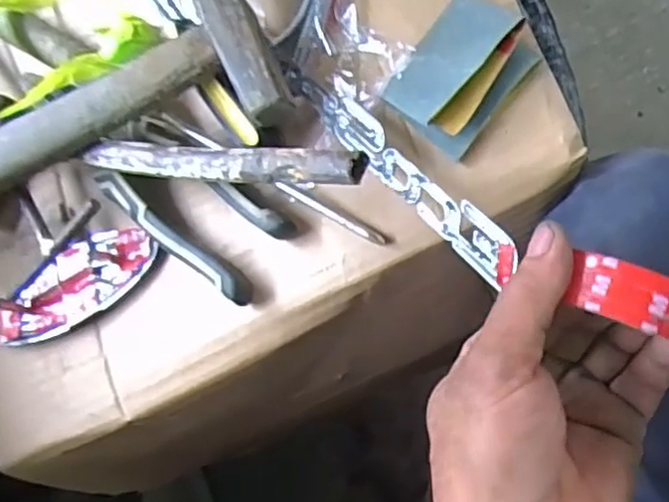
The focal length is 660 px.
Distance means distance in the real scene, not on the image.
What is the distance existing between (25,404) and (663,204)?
36.6 cm

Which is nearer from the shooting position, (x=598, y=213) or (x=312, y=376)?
(x=598, y=213)

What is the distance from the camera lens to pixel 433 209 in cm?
31.6

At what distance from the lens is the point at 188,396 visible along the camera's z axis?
1.295 ft

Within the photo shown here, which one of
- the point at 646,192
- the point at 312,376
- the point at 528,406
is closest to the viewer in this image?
the point at 528,406

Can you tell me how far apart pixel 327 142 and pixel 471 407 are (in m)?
0.19

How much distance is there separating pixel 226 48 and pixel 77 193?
5.89 inches

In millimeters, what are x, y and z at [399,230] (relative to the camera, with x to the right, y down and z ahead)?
(36, -10, 350)

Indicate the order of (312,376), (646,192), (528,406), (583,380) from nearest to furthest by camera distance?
1. (528,406)
2. (583,380)
3. (646,192)
4. (312,376)

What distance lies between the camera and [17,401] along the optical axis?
42.1 cm

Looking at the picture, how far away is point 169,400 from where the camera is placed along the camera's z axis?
39.2cm

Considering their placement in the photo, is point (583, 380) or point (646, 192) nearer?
point (583, 380)

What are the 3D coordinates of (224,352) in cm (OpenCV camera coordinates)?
(-5.7, 5.7, 38.2)

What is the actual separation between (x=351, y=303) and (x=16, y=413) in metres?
0.20

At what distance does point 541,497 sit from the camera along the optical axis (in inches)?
7.95

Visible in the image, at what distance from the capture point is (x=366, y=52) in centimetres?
37.8

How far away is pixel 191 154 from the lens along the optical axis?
37.0cm

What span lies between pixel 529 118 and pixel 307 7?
0.453 ft

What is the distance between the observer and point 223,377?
1.273ft

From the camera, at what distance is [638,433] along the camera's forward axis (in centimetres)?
23.4

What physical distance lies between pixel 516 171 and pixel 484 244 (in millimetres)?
58

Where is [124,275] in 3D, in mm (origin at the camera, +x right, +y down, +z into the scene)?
(-114, 17, 416)
